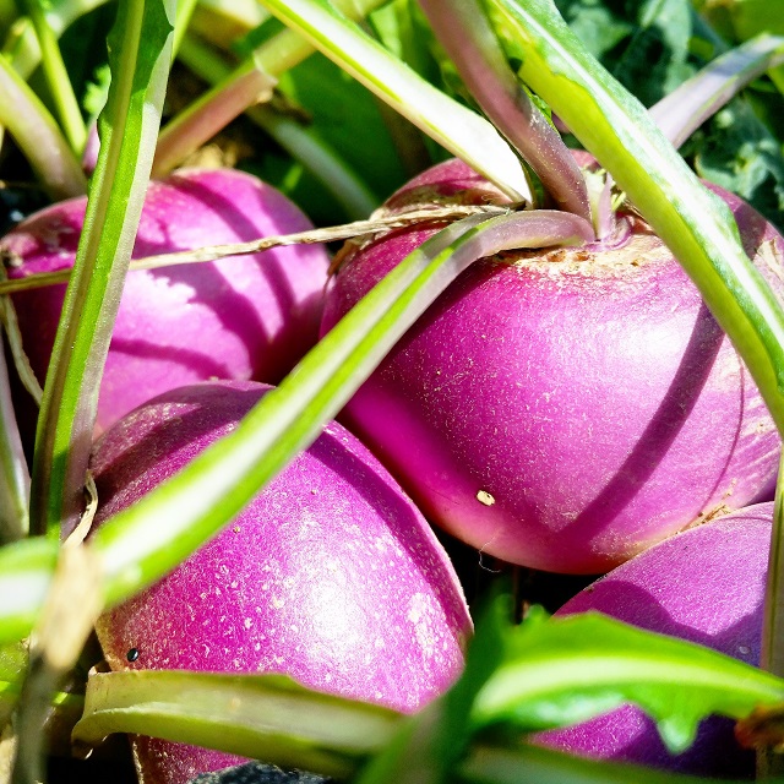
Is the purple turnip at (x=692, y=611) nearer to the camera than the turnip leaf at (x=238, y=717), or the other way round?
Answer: turnip leaf
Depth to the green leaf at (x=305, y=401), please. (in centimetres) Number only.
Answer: 21.8
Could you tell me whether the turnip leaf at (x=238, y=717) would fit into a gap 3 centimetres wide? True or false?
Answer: True
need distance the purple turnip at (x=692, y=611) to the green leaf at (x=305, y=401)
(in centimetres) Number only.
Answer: 9.0
